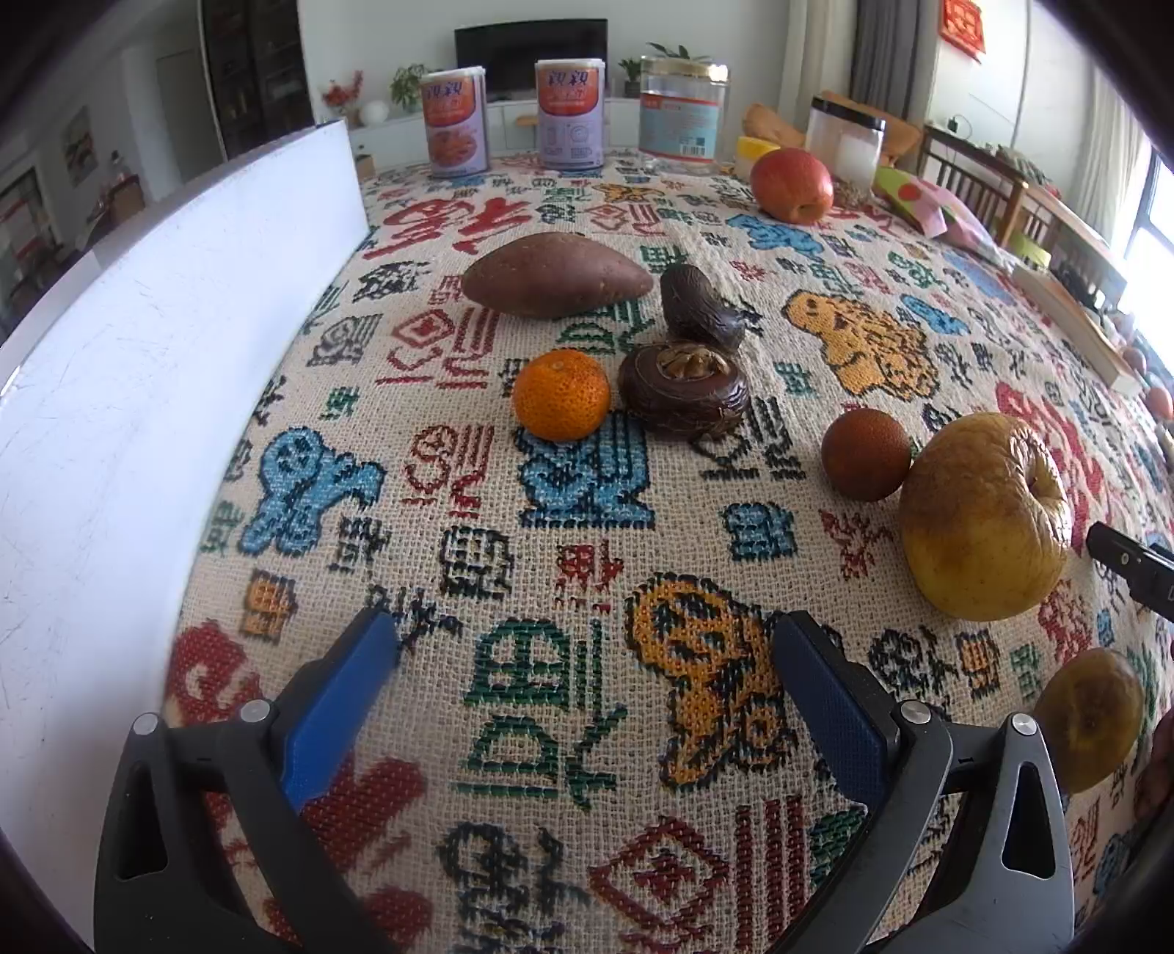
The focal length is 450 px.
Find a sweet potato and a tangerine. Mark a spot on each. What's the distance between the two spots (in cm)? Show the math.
Sweet potato: at (548, 273), depth ≈ 17.2 cm
Tangerine: at (560, 392), depth ≈ 13.5 cm
Offset across the image ≈ 5.9 cm
Depth offset = 17.2 − 13.5 = 3.7 cm
Straight-line distance = √(offset across the image² + depth offset²) = √(5.9² + 3.7²) = 7.0 cm
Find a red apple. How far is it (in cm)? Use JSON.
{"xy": [789, 180], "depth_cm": 25.7}
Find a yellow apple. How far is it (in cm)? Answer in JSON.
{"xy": [960, 492], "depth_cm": 8.8}
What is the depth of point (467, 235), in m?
0.262
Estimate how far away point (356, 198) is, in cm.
24.7
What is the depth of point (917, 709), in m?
0.061
